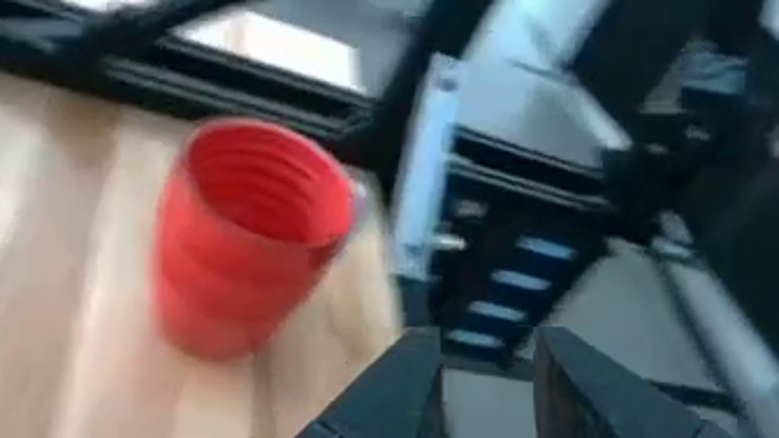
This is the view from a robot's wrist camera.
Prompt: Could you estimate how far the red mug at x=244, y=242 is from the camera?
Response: approximately 32.2 cm

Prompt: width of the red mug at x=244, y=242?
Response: approximately 8.0 cm

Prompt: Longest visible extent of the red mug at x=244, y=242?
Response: approximately 12.1 cm

